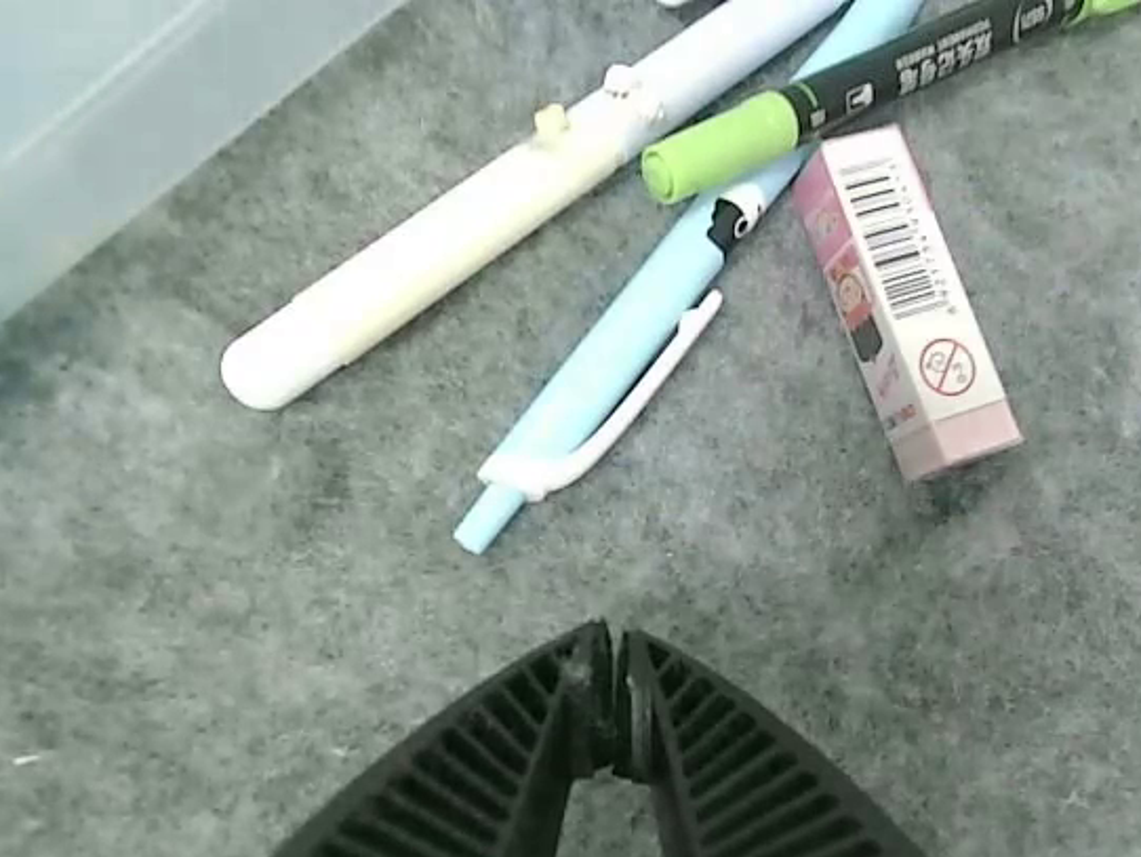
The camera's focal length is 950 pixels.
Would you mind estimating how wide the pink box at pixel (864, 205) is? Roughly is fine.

2 centimeters.

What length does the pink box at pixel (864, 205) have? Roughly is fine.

6 centimeters.

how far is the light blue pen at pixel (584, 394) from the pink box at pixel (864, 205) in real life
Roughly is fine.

6 centimeters.

